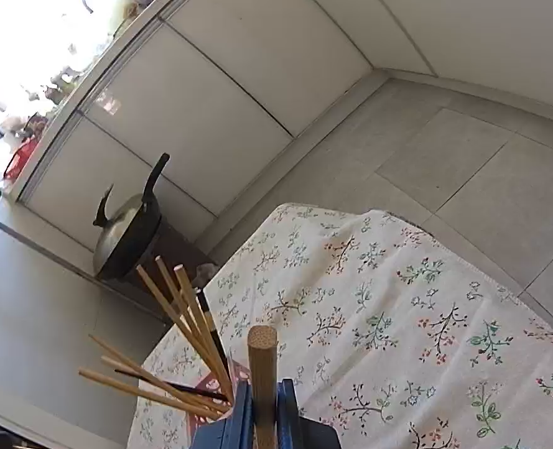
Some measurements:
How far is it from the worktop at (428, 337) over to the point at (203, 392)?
23.8 centimetres
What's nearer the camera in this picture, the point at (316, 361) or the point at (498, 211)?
the point at (316, 361)
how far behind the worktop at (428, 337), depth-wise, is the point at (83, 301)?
76.1 centimetres
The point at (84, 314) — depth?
104.8 centimetres
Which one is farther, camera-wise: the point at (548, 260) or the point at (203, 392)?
the point at (548, 260)
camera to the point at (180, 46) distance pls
114.2 centimetres
